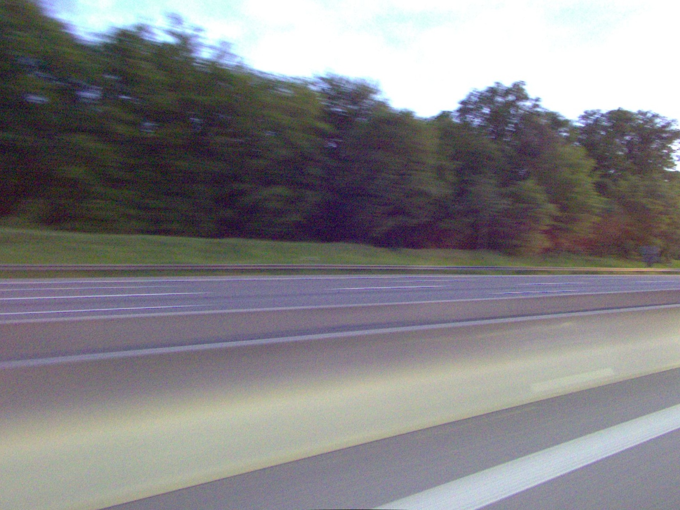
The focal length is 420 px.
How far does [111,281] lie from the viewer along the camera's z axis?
21088 millimetres

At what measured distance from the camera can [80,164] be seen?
34.7 meters

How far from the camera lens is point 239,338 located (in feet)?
14.5

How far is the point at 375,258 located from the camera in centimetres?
3778

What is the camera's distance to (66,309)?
11.0 meters

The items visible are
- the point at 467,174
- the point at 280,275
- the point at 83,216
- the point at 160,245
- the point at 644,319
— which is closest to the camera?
the point at 644,319

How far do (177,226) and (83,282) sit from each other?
17.2m

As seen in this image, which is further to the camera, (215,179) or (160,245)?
(215,179)

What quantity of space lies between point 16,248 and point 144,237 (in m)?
7.47

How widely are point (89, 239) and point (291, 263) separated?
13541 mm

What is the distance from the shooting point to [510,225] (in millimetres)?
59043

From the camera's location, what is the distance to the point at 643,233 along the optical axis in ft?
189

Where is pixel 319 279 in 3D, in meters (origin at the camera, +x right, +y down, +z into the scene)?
(-1.13, 1.40, 24.34)

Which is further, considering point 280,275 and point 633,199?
point 633,199

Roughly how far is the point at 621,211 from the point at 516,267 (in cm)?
2900

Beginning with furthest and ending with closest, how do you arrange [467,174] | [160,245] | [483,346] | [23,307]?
[467,174] > [160,245] > [23,307] > [483,346]

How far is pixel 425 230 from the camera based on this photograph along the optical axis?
46.8m

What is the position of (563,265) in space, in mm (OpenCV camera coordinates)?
(25845, 1206, 47051)

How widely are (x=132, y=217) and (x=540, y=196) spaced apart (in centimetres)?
4232

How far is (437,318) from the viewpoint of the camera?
568 cm

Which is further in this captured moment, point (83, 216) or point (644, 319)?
point (83, 216)

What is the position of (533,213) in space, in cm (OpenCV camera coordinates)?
(2208, -460, 4672)

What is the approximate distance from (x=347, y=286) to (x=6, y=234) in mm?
22479
